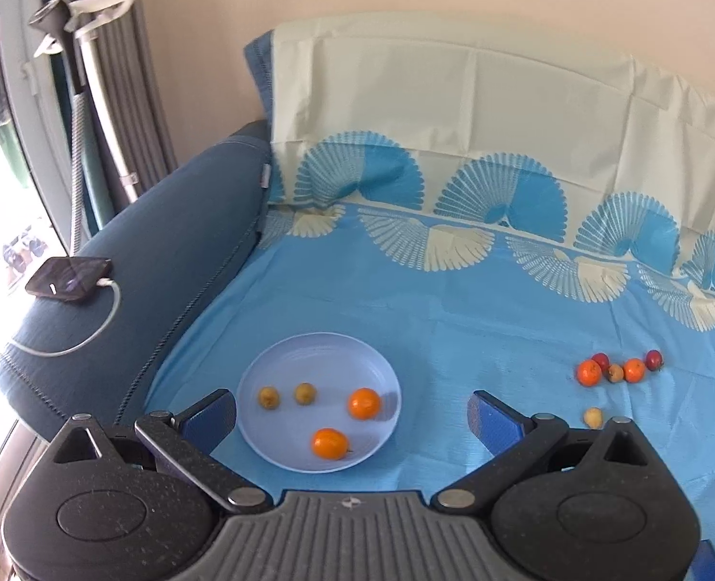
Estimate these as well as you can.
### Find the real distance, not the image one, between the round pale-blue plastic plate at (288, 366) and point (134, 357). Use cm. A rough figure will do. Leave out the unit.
21

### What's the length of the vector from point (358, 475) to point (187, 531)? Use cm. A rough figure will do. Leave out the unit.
35

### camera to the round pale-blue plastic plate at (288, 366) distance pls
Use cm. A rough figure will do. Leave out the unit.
46

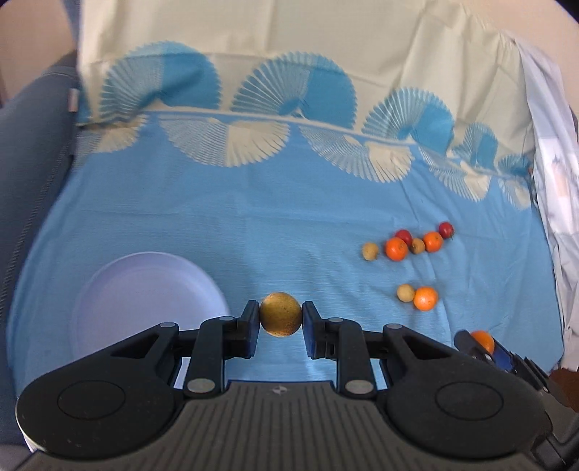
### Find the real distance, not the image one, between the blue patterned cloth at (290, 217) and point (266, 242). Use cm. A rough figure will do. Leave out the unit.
6

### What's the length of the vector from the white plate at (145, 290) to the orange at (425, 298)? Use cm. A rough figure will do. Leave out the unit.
39

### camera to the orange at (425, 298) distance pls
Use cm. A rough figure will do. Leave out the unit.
35

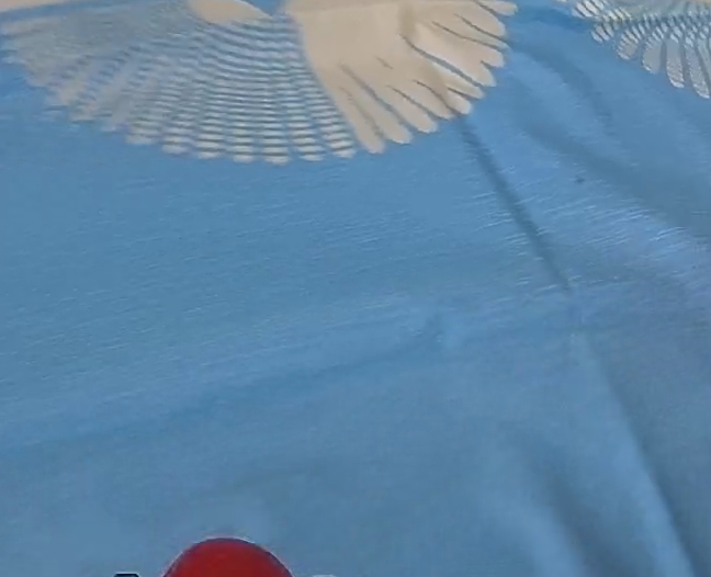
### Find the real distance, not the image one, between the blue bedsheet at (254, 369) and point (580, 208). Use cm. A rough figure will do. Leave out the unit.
17

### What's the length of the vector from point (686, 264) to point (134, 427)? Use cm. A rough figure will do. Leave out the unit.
25

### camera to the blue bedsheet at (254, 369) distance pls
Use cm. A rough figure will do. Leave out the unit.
29

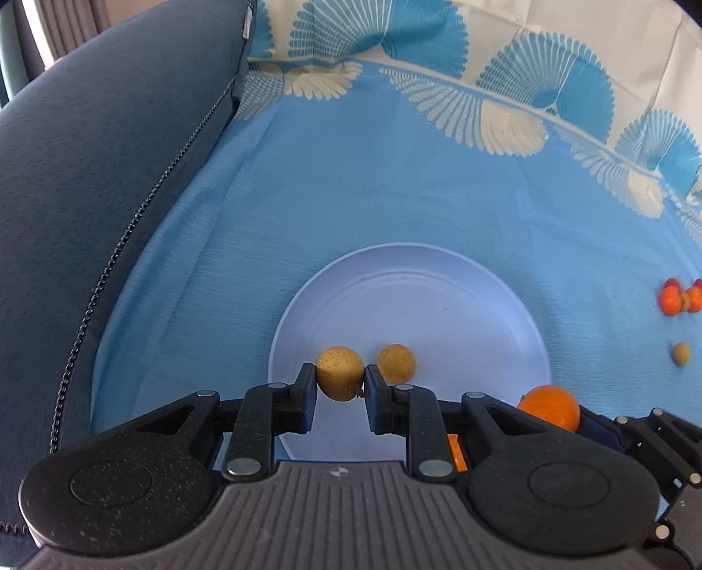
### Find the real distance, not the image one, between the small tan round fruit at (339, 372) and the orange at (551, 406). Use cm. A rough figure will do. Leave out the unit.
10

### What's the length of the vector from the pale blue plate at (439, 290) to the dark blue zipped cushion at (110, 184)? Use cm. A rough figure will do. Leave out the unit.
27

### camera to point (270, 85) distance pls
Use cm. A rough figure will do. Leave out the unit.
37

